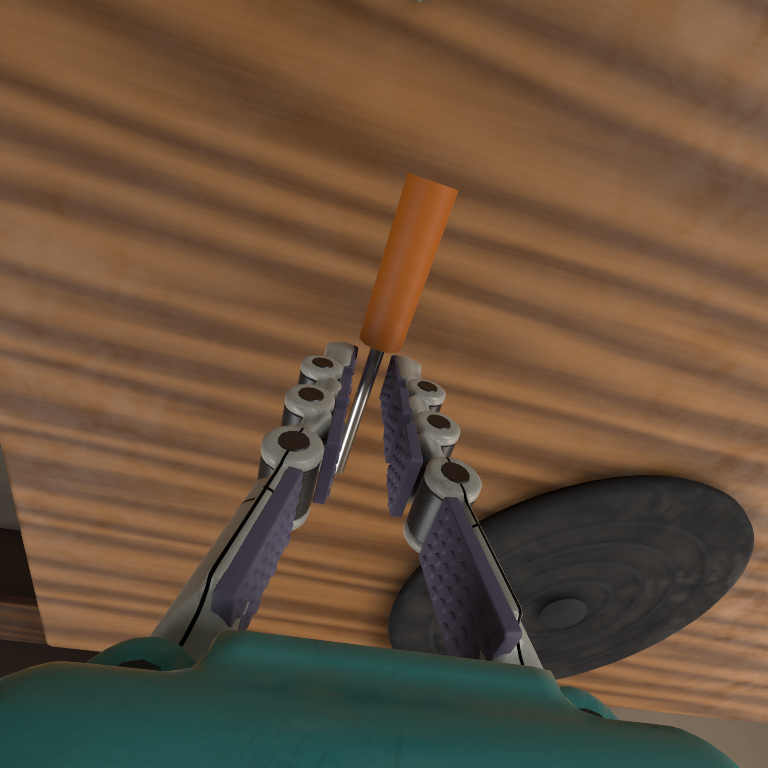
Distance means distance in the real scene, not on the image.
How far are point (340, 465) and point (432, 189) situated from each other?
0.403ft

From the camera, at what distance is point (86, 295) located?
310 millimetres

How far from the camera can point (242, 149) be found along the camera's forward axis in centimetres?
26.7

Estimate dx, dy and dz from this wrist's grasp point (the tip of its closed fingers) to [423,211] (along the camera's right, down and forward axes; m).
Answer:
(0.019, -0.059, -0.030)

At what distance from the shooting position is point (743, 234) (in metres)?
0.303

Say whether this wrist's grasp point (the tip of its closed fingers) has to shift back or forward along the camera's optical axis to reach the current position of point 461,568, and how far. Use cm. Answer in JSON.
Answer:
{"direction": "back", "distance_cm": 7.3}

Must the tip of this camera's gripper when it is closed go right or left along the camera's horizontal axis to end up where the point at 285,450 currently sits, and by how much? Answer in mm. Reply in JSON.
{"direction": "left", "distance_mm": 17}

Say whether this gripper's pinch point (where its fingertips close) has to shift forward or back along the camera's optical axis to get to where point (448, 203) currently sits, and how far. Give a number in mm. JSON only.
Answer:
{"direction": "back", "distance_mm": 29}

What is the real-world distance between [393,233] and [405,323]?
32mm

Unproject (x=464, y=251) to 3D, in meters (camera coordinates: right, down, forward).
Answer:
(0.065, -0.108, 0.302)

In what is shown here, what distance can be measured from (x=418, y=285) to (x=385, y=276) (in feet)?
0.040

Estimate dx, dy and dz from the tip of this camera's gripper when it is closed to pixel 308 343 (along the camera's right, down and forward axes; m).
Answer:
(-0.062, -0.040, 0.184)

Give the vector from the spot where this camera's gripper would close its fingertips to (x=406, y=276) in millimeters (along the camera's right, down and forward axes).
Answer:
(14, -41, -20)

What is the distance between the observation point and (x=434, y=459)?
10.0 centimetres

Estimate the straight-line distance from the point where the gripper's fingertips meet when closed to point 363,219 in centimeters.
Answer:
19.2

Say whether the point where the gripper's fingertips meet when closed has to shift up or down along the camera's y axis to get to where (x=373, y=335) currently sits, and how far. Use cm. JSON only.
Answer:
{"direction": "up", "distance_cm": 2.2}

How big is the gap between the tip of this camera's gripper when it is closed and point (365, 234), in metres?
0.189

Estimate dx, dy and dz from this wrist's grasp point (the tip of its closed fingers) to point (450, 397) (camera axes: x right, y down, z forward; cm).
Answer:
(7.1, 1.0, 21.4)

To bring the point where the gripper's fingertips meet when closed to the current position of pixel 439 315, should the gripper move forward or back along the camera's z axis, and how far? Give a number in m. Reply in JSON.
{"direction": "forward", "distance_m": 0.176}

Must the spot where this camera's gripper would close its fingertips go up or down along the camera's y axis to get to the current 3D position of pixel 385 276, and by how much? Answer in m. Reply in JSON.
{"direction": "up", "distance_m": 0.041}
